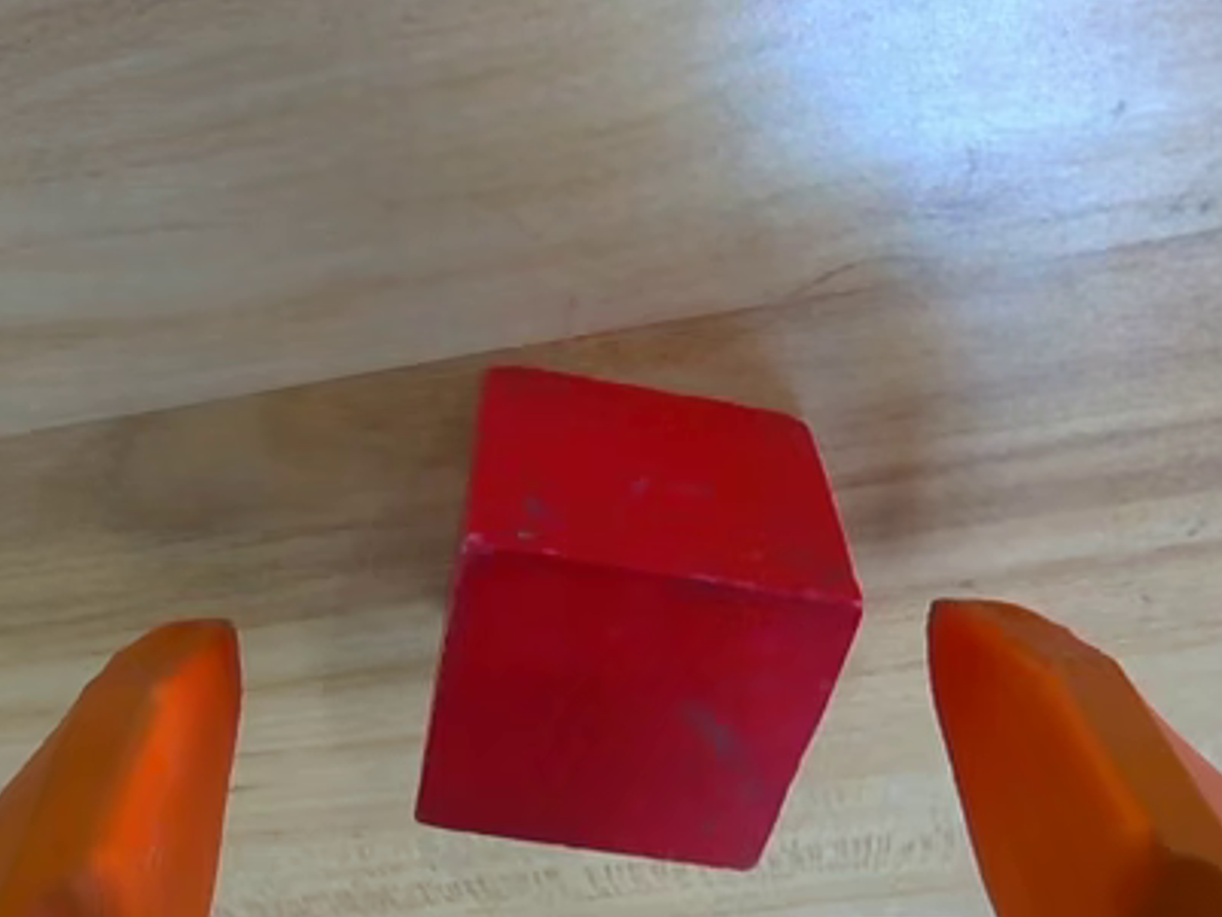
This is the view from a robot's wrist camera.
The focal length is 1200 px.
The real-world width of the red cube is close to 4.0 cm.
